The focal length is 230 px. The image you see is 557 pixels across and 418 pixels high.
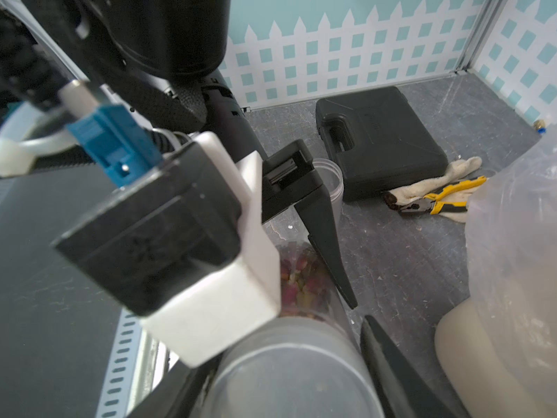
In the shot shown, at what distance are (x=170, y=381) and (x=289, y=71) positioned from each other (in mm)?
691

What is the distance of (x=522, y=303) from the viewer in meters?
0.131

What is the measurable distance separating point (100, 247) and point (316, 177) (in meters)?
0.101

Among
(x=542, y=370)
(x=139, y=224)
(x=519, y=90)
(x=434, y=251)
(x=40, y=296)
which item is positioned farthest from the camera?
(x=519, y=90)

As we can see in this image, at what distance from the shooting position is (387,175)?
385mm

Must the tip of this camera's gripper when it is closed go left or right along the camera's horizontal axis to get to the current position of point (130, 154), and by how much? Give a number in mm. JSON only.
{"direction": "left", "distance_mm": 43}

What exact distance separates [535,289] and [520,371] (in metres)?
0.044

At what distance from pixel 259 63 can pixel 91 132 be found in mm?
648

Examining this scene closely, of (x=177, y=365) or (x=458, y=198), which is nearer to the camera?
(x=177, y=365)

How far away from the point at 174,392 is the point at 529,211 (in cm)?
18.9

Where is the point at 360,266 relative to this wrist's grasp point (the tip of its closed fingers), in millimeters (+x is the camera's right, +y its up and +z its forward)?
(126, -38, 276)

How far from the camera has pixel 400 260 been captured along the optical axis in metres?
0.368

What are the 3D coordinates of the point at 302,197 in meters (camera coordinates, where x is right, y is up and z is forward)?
(0.014, 0.006, 0.128)

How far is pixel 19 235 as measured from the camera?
1.622 feet

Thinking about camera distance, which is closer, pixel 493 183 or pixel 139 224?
pixel 139 224

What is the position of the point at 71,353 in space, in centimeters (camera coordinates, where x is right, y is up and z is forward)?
(-30.1, -19.6, 36.8)

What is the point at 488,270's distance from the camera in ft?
0.520

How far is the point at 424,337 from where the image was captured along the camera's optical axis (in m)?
0.311

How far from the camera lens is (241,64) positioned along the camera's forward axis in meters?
0.609

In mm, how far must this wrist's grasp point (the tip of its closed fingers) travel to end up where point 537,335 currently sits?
138

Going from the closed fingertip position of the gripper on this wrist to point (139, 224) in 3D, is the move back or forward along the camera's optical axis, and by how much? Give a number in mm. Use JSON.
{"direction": "back", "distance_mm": 46}

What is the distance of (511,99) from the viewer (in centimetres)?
54.1

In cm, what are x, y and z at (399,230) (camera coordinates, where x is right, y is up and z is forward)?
(21.1, -3.4, 39.5)

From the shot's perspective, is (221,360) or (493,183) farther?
(493,183)

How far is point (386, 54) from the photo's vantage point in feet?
2.029

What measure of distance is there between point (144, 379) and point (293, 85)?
677 millimetres

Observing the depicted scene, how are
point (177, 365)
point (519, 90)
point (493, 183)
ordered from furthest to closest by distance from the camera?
1. point (519, 90)
2. point (493, 183)
3. point (177, 365)
